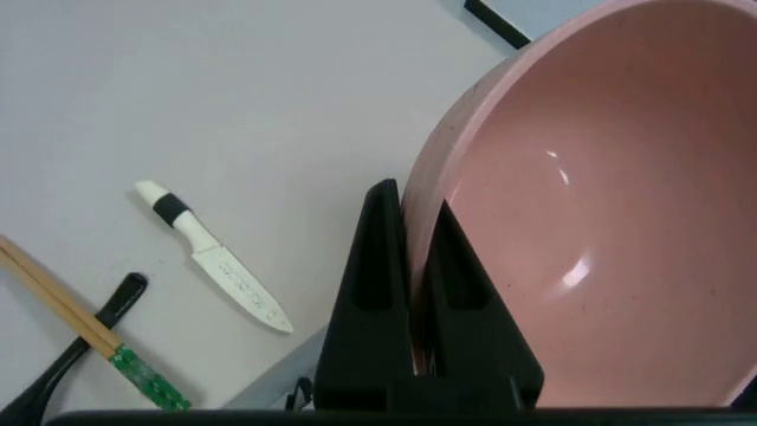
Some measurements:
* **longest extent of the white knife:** 20 cm
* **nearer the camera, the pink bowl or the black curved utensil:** the pink bowl
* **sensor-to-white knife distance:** 34 cm
